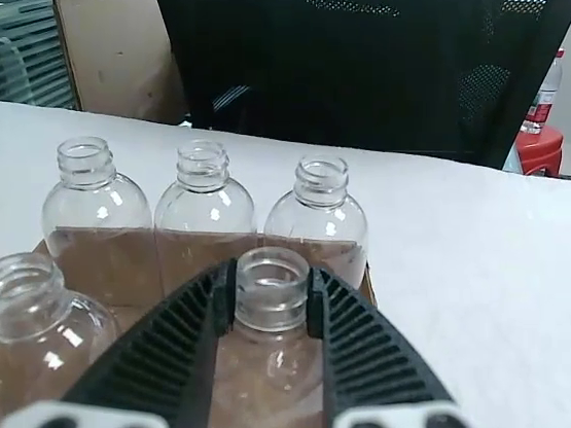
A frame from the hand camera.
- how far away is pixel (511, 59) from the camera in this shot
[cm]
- 51.3 cm
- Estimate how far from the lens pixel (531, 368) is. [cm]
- 26.7 cm
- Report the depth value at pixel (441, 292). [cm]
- 31.8 cm
